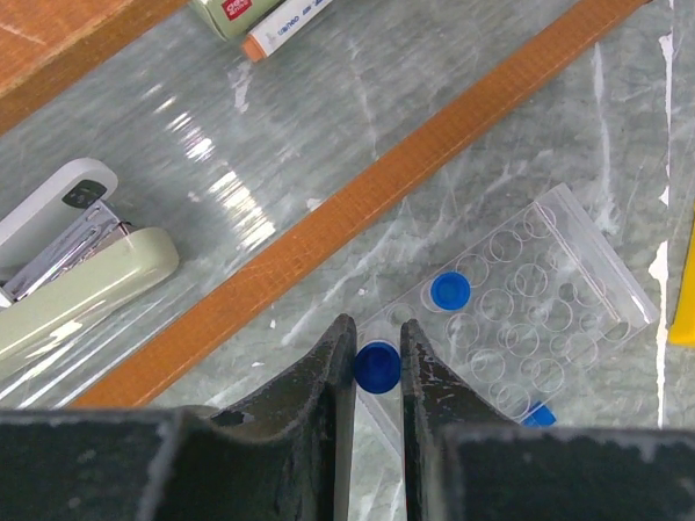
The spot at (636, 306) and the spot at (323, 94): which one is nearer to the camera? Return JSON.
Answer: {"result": "spot at (636, 306)"}
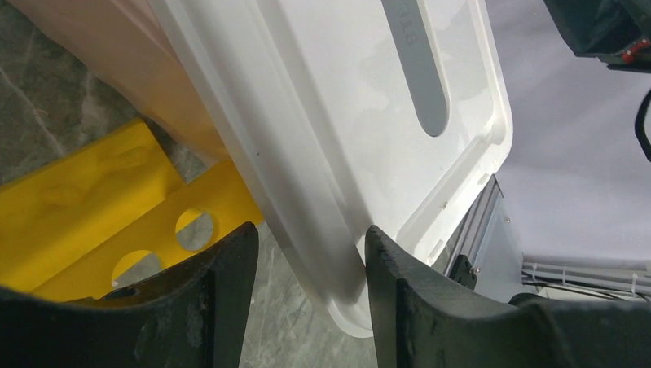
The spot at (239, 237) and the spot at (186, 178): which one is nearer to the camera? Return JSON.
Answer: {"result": "spot at (239, 237)"}
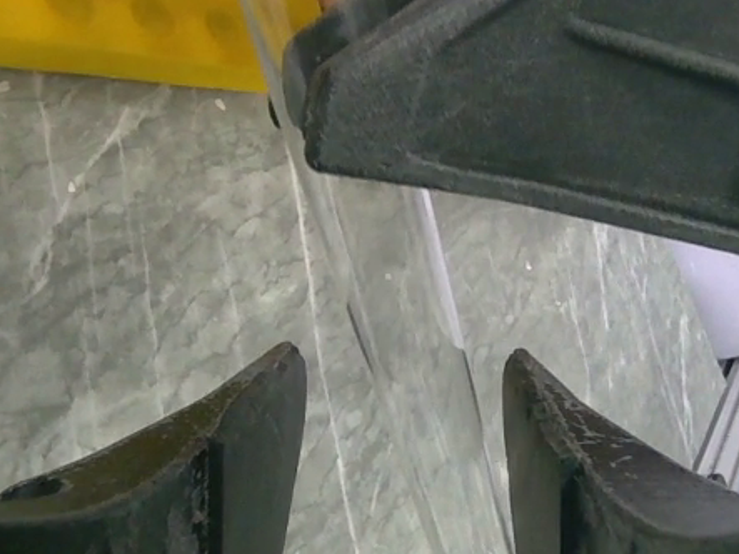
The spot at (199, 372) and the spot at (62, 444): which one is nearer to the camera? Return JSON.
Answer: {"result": "spot at (62, 444)"}
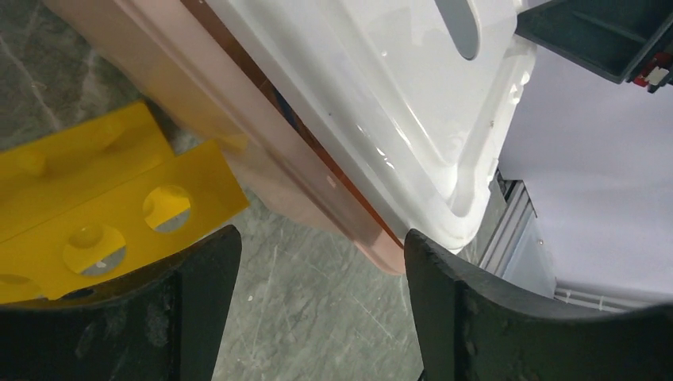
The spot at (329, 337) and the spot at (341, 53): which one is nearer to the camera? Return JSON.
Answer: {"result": "spot at (341, 53)"}
